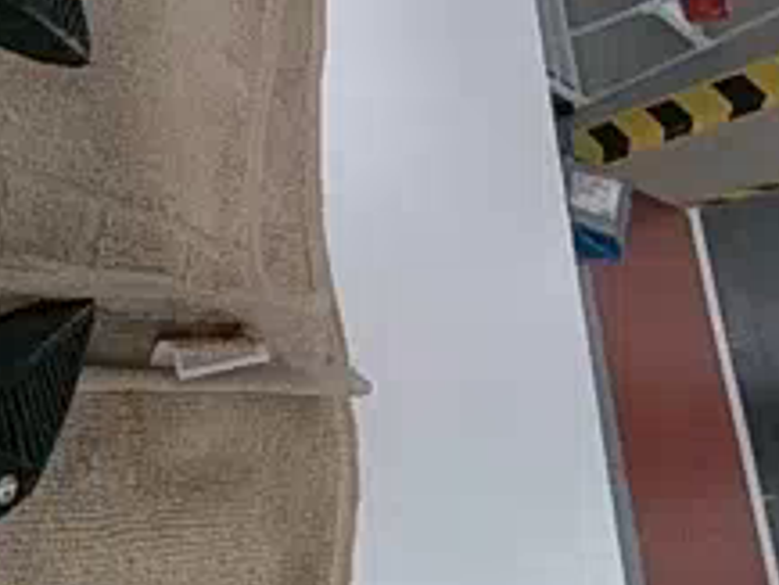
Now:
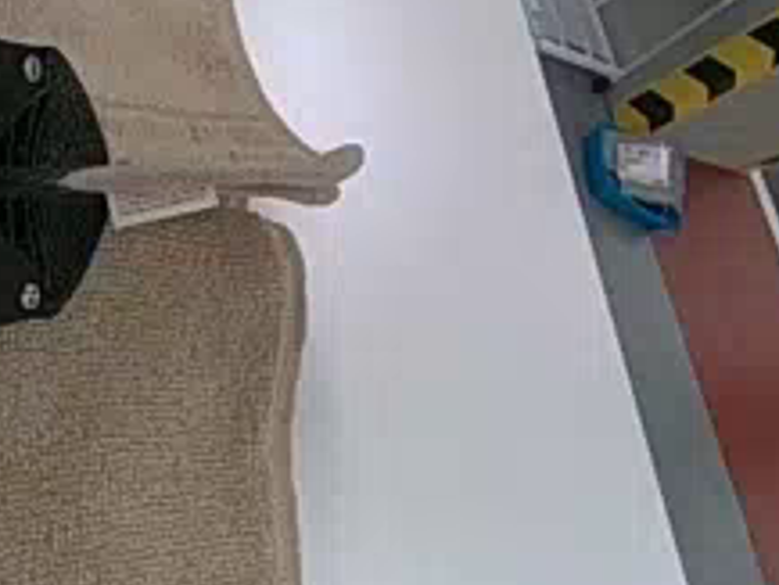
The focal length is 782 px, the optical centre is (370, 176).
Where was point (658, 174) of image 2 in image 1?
[607, 206]
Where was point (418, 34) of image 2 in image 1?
[464, 138]
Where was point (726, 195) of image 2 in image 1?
[663, 227]
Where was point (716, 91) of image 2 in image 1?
[671, 133]
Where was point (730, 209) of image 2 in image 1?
[665, 242]
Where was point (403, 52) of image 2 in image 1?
[451, 158]
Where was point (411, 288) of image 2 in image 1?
[442, 400]
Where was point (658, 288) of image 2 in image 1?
[591, 314]
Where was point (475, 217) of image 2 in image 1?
[498, 326]
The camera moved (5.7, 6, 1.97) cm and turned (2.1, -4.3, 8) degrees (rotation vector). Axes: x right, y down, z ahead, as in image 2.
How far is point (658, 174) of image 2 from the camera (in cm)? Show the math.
Same point in image 1: (607, 206)
Lens distortion: small
Without the rotation = (607, 206) rotated by (-2.1, 4.3, -8) degrees = (677, 197)
Shift in y = 197 − 174 = 23 px
Pixels from centre = 197 − 176 = 21 px
Depth = (focal length × move down − pixels from centre × move ahead) ÷ shift = (782 × 6 − 21 × 1.97) ÷ 23 = (4692 − 41.37) ÷ 23 = 4650.63 ÷ 23 = 202.2 cm
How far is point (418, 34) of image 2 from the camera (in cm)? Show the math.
Same point in image 1: (464, 138)
Lens distortion: small
Without the rotation = (464, 138) rotated by (-2.1, 4.3, -8) degrees = (520, 149)
Shift in y = 149 − 34 = 115 px
Pixels from centre = 149 − 176 = -27 px
Depth = (focal length × move down − pixels from centre × move ahead) ÷ shift = (782 × 6 − (-27) × 1.97) ÷ 115 = (4692 − (-53.19)) ÷ 115 = 4745.19 ÷ 115 = 41.3 cm
